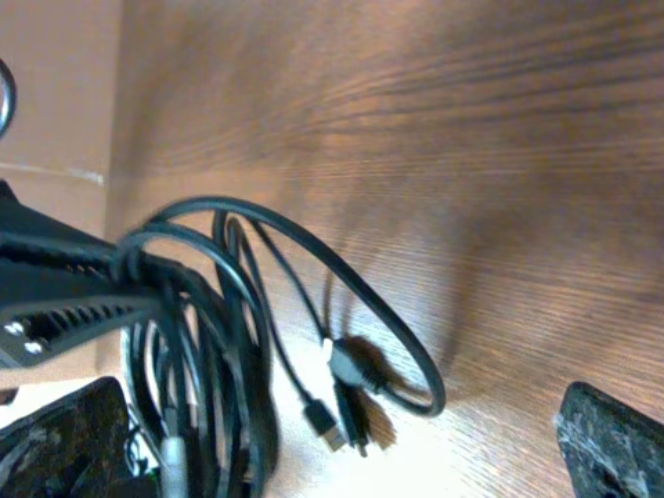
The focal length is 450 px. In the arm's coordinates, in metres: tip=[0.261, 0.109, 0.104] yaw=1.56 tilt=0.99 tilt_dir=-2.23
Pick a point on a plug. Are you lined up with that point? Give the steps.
Plug: at (316, 412)
Where the gripper would land if it went straight down: (588, 360)
Gap right in the image ~ -0.167 m
Gap up in the image ~ -0.052 m
Image right, in the arm's axes = (cos(yaw), sin(yaw)) = (cos(1.56), sin(1.56)) = (0.011, 1.000)
Image up, in the arm's axes = (-sin(yaw), cos(yaw)) = (-1.000, 0.011)
Move = gap right * image right + gap up * image up = -0.167 * (0.011, 1.000) + (-0.052) * (-1.000, 0.011) = (0.050, -0.168) m
Goal = tip + move = (0.261, 0.109) + (0.050, -0.168) = (0.311, -0.059) m
Length of the move = sqrt(0.050**2 + (-0.168)**2) = 0.175 m
Lined up (within 0.02 m)? 0.175 >= 0.02, so no
